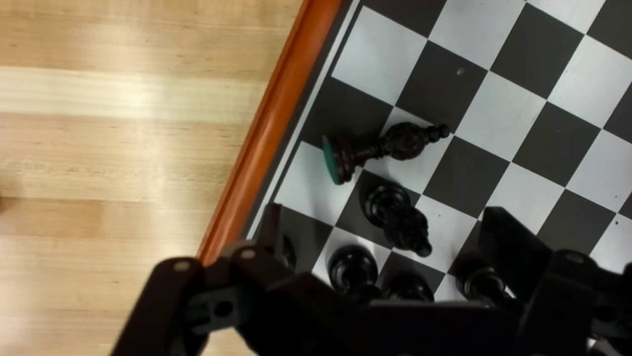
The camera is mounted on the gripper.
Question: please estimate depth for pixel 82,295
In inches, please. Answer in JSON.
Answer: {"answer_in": 9.6}

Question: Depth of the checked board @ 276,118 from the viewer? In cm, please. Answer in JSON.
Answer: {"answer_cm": 20.7}

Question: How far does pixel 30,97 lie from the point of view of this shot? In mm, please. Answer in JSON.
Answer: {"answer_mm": 213}

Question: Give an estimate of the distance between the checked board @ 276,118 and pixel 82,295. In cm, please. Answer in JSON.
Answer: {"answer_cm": 17.9}

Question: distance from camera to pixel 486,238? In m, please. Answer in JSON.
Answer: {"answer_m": 0.155}

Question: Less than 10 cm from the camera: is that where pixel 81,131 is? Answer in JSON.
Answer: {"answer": false}

